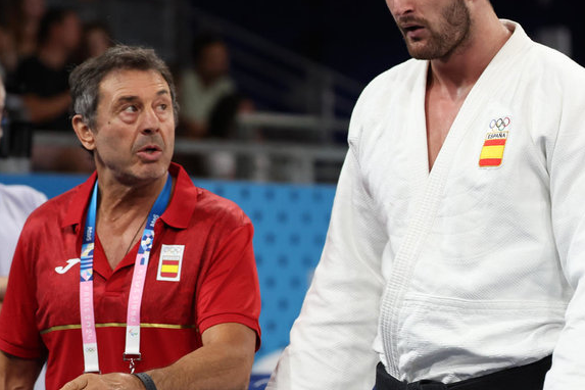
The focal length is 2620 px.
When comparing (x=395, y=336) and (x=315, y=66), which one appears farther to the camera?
(x=315, y=66)

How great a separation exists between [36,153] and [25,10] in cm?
430

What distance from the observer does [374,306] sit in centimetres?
545

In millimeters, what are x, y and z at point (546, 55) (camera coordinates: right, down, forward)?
(495, -272, 5100)

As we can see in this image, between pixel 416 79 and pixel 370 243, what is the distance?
0.36 metres

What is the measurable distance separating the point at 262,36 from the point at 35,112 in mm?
14803

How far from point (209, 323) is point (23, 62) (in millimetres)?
9664

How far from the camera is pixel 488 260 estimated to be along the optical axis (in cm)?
486

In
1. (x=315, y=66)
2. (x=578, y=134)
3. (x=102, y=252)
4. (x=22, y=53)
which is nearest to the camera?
(x=578, y=134)

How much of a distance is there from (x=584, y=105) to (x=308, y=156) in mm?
8711

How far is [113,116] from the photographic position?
579cm

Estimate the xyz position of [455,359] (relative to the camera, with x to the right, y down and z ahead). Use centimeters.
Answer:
(31, 31, 489)

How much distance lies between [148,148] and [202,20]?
59.4 feet

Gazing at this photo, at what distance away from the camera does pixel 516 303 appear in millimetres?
4834

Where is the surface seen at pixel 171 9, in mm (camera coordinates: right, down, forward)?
(-977, -1491, 21129)

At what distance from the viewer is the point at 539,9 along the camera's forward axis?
2645cm

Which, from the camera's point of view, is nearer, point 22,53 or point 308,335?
point 308,335

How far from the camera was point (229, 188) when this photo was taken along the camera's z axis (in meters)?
11.2

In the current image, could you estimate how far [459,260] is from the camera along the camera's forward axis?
4896 mm

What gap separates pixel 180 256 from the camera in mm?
5574

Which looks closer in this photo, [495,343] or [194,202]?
[495,343]

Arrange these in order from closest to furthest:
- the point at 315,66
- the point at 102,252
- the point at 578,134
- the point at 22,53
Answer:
the point at 578,134
the point at 102,252
the point at 22,53
the point at 315,66

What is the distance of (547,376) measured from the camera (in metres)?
4.53
